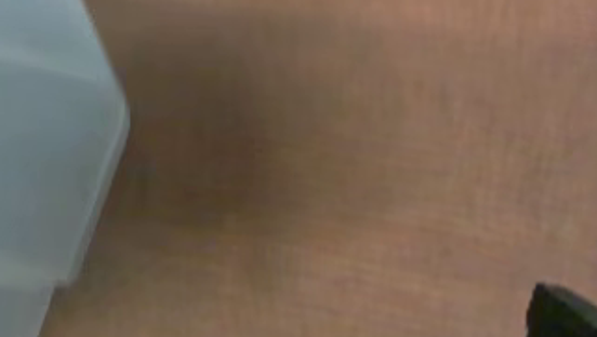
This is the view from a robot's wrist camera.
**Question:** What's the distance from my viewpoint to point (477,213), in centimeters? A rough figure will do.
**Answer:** Approx. 21 cm.

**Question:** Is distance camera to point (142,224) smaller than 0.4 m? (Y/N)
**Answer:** Y.

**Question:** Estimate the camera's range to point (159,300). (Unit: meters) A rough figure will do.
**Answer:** Approx. 0.20 m.

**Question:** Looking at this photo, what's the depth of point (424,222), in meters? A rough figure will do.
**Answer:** Approx. 0.21 m.

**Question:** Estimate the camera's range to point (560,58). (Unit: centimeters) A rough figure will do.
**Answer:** Approx. 22 cm.

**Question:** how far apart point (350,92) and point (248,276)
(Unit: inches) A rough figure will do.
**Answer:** Approx. 3 in.

